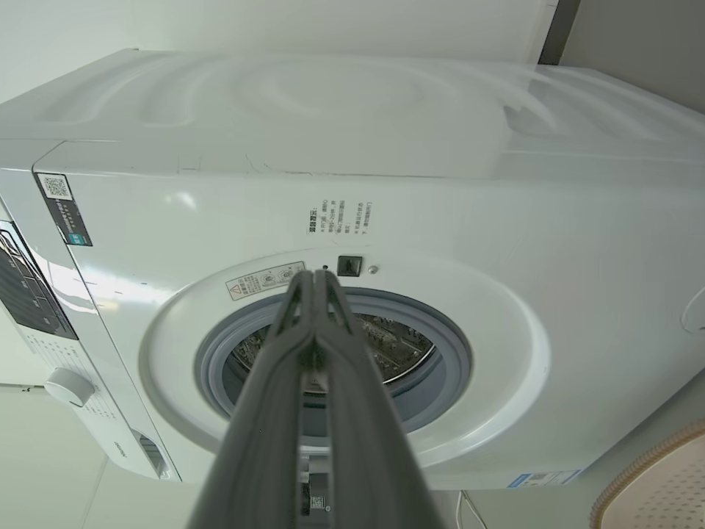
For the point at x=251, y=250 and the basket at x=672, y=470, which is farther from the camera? My answer is the basket at x=672, y=470.
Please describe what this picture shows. A grey two-fingered gripper points toward a white front-loading washing machine, which appears turned sideways in the view, with its round drum opening visible.
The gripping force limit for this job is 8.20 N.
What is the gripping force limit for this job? 8.20 N
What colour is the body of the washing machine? The washing machine's body is white.
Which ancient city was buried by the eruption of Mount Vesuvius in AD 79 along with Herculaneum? Pompeii was buried by that eruption.
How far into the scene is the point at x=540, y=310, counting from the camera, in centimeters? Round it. The camera is 37 centimeters from the point at x=540, y=310.
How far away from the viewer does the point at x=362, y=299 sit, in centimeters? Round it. The camera is 37 centimeters from the point at x=362, y=299.
